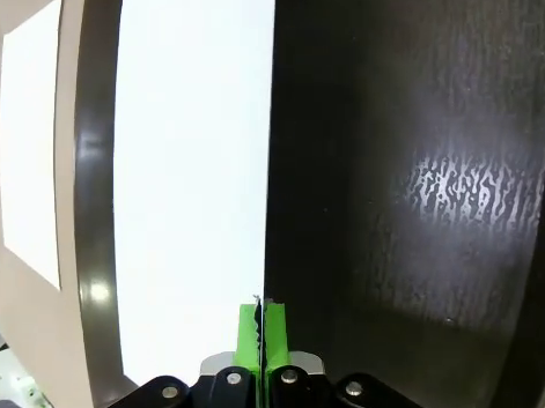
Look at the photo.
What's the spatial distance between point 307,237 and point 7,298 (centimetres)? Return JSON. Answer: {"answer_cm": 58}
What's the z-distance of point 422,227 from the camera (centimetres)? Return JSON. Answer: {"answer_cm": 14}
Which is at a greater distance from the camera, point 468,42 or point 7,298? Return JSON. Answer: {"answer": "point 7,298"}
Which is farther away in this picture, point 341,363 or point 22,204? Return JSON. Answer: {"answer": "point 22,204"}
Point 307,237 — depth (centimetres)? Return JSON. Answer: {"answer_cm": 18}
